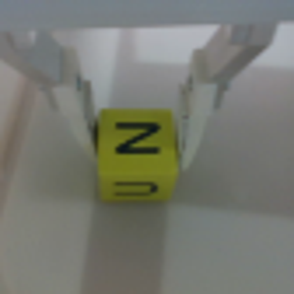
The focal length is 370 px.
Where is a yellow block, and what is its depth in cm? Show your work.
Location: (138, 159)
Opposite edges: (99, 154), (176, 154)
Span in the image = 176 − 99 = 77 px
Real span ≈ 3.5 cm
Distance = focal length × real span / span in the image = 370 × 3.5 / 77 = 16.8 cm
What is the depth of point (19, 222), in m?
0.18
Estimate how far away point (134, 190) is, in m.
0.17
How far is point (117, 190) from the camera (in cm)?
17.1
